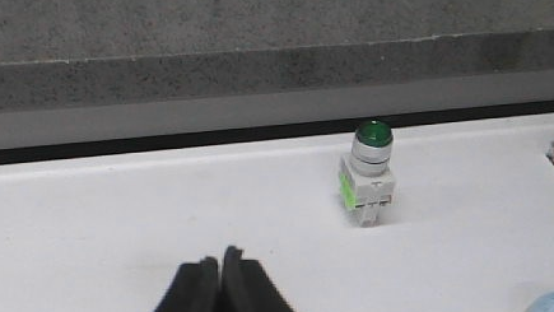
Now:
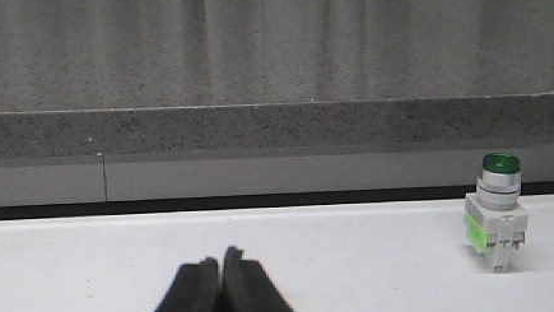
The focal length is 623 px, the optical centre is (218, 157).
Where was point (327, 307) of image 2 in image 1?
hidden
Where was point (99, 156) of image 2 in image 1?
out of view
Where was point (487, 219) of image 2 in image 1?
[357, 186]
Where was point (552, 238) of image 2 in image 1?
[417, 182]
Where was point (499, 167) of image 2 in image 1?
[372, 140]
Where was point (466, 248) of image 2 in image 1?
[338, 199]
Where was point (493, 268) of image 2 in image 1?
[362, 222]
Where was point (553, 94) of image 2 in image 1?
[433, 39]
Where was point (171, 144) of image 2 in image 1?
[42, 99]
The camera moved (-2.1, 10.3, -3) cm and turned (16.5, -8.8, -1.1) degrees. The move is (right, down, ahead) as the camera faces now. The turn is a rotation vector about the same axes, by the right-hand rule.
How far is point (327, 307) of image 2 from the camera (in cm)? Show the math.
In image 1: hidden, so can't triangulate
Depth ≈ 41.8 cm
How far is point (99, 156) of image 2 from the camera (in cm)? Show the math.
In image 1: out of view, so can't triangulate
Depth ≈ 51.4 cm
